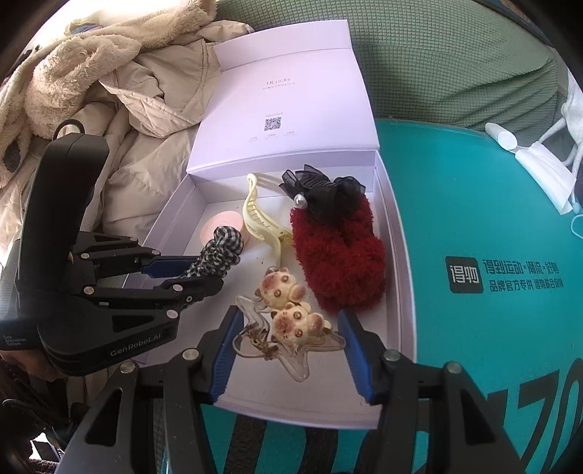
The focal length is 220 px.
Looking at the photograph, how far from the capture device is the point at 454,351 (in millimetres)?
126

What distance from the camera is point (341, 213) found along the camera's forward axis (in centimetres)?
14.8

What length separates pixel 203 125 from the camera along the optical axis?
10.10 inches

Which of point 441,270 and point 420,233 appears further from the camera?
point 420,233

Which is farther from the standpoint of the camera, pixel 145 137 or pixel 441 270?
pixel 145 137

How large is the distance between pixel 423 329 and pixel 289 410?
0.387ft

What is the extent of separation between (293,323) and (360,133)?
0.196 meters

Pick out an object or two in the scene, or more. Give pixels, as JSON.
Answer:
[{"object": "green sofa", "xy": [437, 62]}, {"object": "teal table", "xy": [492, 204]}]

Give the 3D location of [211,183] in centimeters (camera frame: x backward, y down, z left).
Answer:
(-25.6, -8.4, 9.6)

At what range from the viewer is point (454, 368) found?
0.190 ft

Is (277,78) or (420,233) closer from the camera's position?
(420,233)

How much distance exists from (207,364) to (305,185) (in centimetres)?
13.0

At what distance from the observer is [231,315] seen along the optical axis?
0.103m

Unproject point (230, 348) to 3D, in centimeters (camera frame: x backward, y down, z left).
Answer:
(-8.8, 4.2, 2.5)

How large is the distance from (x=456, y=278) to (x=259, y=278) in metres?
0.181

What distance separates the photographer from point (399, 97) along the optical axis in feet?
1.082

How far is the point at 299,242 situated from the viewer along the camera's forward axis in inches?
6.37

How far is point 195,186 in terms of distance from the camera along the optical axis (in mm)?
260
